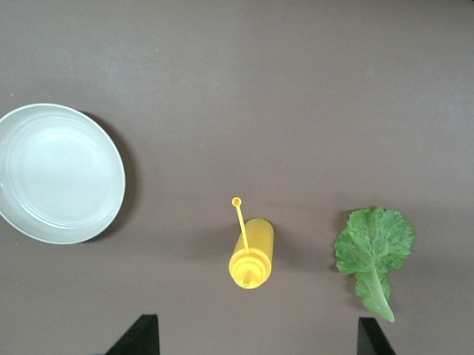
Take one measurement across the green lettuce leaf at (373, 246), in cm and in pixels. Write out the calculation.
True size ≈ 14.0 cm
Endpoints: (360, 297), (383, 208)
Size in pixels = sqrt((383 - 360)^2 + (297 - 208)^2) = 92 px
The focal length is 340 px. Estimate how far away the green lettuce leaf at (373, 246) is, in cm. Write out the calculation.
Distance from the camera = focal length * true size / size in pixels = 340 * 14.0 / 92 = 51.7 cm
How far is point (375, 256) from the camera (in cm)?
50.5
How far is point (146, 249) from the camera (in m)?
0.52
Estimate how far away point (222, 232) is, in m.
0.52
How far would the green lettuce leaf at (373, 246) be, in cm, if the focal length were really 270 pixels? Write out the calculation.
Distance from the camera = focal length * true size / size in pixels = 270 * 14.0 / 92 = 41.1 cm
